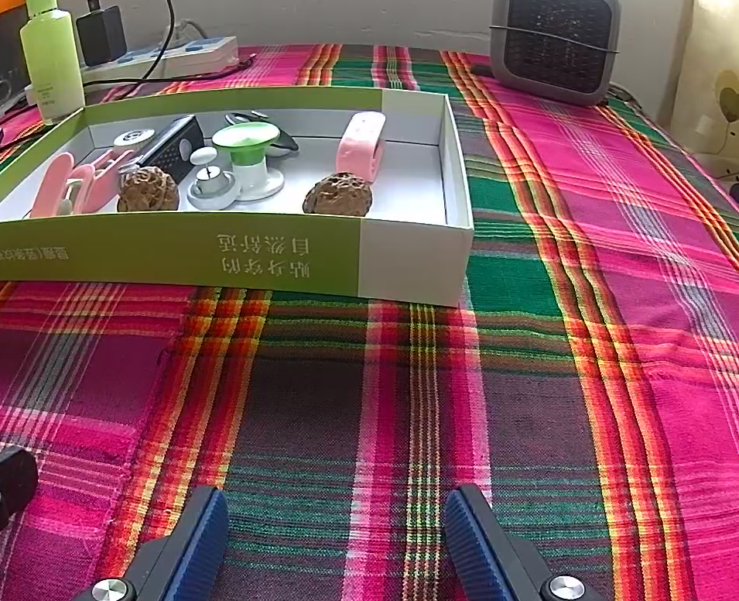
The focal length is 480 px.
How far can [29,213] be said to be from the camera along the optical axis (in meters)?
0.23

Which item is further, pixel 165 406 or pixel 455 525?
pixel 165 406

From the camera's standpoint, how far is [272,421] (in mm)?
138

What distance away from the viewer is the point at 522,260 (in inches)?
7.99

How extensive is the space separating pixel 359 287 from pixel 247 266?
4.2cm

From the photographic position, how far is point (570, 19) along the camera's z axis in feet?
1.15

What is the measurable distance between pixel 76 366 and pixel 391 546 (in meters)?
0.13

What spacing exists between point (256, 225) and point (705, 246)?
25.5cm

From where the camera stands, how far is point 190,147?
24.8 centimetres

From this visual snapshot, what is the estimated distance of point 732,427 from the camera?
0.14m

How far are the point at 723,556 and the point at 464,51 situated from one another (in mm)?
648

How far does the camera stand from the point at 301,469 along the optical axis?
0.414ft

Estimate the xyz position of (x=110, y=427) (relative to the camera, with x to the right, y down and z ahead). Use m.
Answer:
(-0.083, 0.038, 0.132)

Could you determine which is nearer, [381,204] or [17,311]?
[17,311]

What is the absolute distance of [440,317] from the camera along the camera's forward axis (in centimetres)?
17.3

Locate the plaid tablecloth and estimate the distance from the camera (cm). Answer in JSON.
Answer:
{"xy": [646, 323], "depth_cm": 17.9}

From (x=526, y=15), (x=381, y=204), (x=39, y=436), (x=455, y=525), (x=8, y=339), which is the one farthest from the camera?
(x=526, y=15)

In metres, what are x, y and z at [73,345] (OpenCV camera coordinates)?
(-0.113, 0.013, 0.157)
